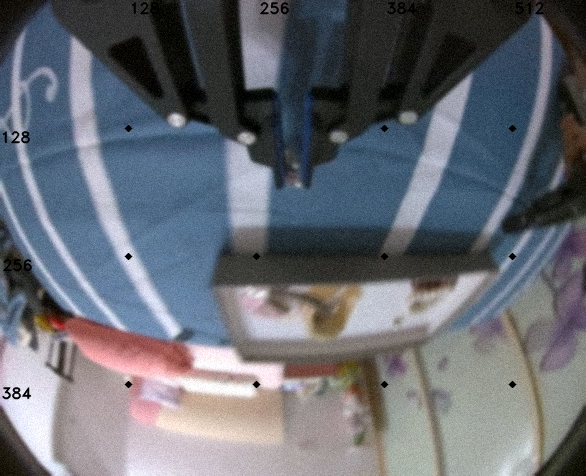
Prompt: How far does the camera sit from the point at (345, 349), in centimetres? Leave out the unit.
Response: 31.7

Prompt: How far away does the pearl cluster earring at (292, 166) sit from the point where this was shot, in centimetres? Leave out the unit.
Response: 12.1

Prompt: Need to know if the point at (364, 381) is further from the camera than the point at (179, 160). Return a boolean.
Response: true

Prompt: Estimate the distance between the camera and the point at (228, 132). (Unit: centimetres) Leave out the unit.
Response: 6.9

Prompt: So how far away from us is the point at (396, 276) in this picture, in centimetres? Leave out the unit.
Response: 17.7

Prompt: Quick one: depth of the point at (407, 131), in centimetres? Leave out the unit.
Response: 12.3

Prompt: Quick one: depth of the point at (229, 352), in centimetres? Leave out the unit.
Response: 109.8

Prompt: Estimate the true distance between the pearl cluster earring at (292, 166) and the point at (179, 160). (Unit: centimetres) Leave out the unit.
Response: 7.5

